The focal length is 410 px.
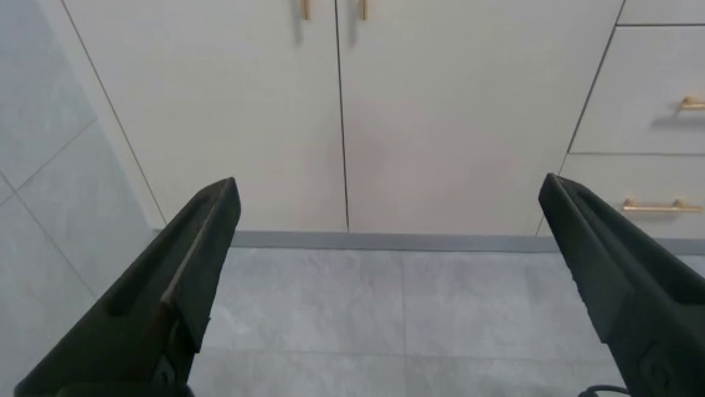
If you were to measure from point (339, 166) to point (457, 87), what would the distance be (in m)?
0.268

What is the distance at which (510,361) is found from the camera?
812mm

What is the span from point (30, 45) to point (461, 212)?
0.796m

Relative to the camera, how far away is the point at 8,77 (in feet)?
1.818

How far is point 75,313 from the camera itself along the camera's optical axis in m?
0.690

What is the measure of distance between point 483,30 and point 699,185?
1.894ft

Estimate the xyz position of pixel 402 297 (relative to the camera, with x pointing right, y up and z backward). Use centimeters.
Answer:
(11.8, -22.9, -92.4)

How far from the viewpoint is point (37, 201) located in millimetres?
607

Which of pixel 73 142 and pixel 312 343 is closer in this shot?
pixel 73 142

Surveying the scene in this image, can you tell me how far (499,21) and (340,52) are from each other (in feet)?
0.809

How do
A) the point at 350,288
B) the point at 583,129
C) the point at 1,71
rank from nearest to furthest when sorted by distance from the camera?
the point at 1,71, the point at 583,129, the point at 350,288

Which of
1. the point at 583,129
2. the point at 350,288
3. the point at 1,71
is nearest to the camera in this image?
the point at 1,71

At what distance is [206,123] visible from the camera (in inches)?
29.23

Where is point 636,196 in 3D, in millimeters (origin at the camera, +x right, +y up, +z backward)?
(593, 4, -815)

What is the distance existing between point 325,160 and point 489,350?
0.523 meters

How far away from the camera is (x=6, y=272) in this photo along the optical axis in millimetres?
557

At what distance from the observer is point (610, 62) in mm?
635

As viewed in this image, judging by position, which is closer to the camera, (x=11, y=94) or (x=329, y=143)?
(x=11, y=94)

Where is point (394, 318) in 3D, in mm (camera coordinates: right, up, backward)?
(94, -267, -889)

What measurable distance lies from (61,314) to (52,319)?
2.0 cm

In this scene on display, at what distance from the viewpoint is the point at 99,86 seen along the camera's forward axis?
2.278 feet

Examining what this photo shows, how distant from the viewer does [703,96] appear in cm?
66.2

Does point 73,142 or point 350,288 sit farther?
point 350,288
